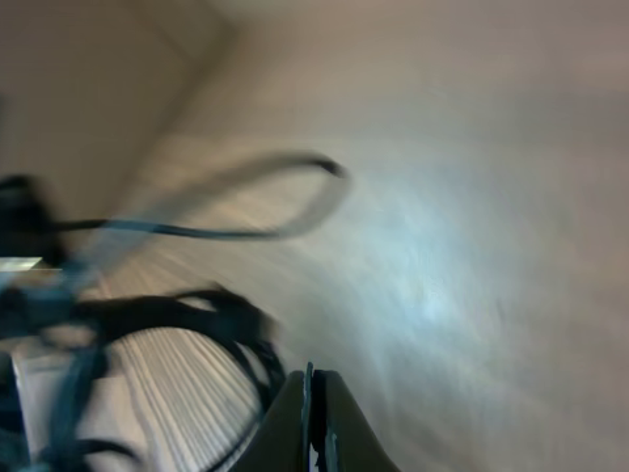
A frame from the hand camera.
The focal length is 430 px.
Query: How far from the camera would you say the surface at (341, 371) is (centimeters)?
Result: 32.3 centimeters.
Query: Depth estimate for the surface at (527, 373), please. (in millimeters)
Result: It's roughly 243 millimeters from the lens.
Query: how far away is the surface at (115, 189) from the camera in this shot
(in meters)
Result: It's roughly 0.842 meters from the lens.
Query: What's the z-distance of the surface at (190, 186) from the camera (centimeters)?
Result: Looks like 63.1 centimeters.
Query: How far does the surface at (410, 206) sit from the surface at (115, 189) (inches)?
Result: Close to 27.0 inches.
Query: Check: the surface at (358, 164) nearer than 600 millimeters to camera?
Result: yes
